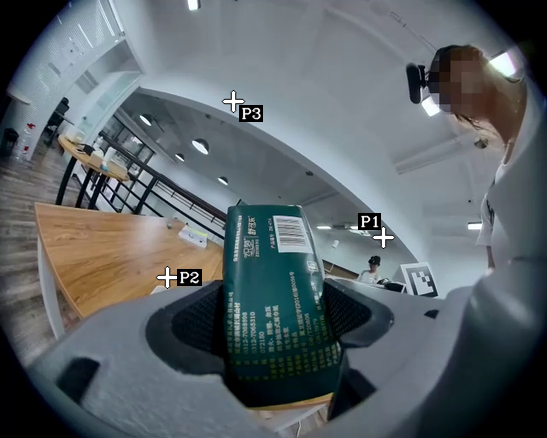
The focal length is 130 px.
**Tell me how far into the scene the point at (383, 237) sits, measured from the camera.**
It's about 13.6 feet away.

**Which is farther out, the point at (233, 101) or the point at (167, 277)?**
The more distant is the point at (233, 101).

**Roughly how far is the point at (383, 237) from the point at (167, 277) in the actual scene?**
Looks like 19.8 feet.

